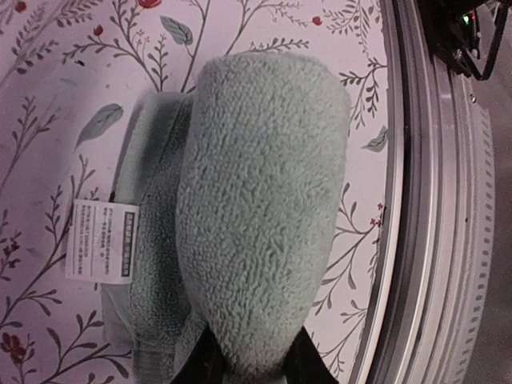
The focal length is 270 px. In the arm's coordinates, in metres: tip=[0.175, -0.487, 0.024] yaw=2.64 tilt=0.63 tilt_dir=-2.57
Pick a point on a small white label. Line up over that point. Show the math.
Small white label: pixel (104, 227)
Spot straight below the gripper: (254, 325)
Gap right in the picture ≈ -0.057 m
Gap up in the picture ≈ 0.036 m
Picture right, in the arm's axes = (cos(yaw), sin(yaw)) = (cos(2.64), sin(2.64)) = (-0.877, 0.481)
Picture up, in the arm's axes = (-sin(yaw), cos(yaw)) = (-0.481, -0.877)
Move = gap right × picture right + gap up × picture up = -0.057 × (-0.877, 0.481) + 0.036 × (-0.481, -0.877) = (0.033, -0.059) m
Goal = tip + move = (0.175, -0.487) + (0.033, -0.059) = (0.208, -0.546) m
Distance to move = √(0.033² + (-0.059)²) = 0.068 m
Lined up already (within 0.02 m)? 0.068 ≥ 0.02, so no
